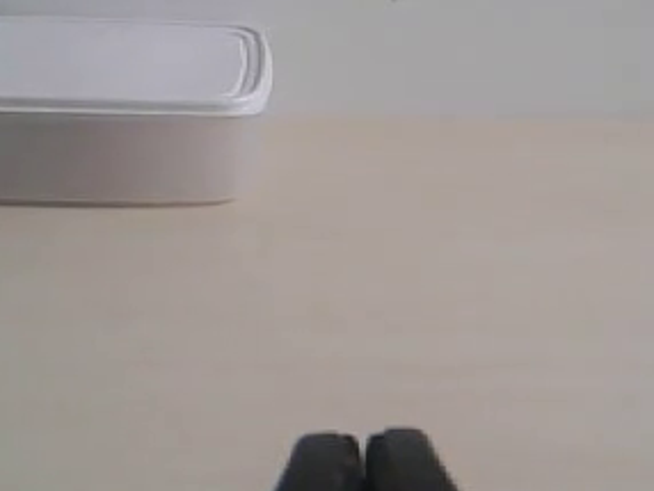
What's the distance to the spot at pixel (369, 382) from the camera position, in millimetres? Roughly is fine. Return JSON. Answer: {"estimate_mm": 476}
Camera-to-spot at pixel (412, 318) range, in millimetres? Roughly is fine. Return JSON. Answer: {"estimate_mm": 521}
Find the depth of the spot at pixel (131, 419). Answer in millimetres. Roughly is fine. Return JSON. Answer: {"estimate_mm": 451}
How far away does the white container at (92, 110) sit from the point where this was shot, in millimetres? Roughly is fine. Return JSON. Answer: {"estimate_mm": 578}
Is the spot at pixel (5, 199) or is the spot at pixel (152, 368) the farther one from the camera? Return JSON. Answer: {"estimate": "spot at pixel (5, 199)"}
